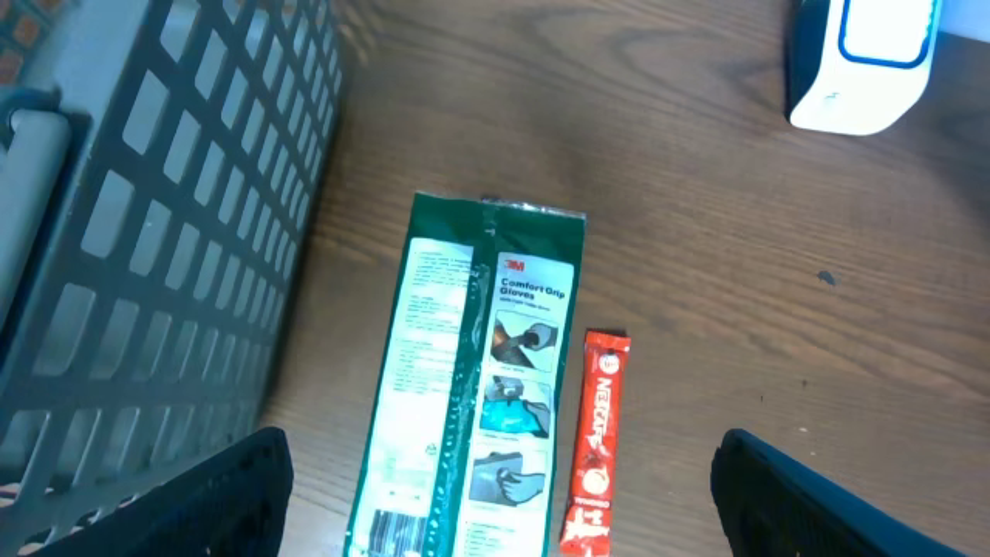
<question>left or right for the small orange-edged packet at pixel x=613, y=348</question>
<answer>Right.</answer>
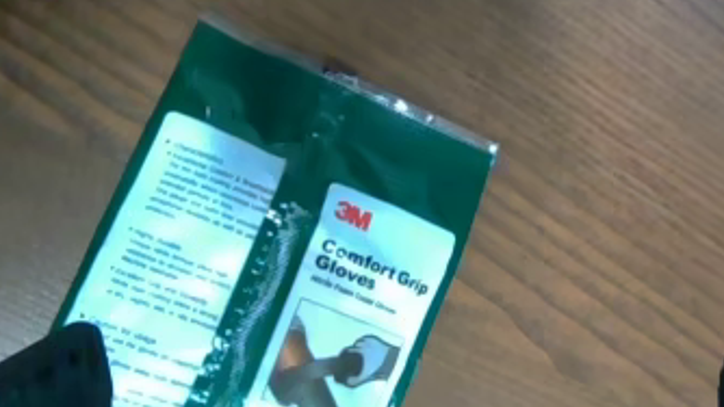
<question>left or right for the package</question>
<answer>Left.</answer>
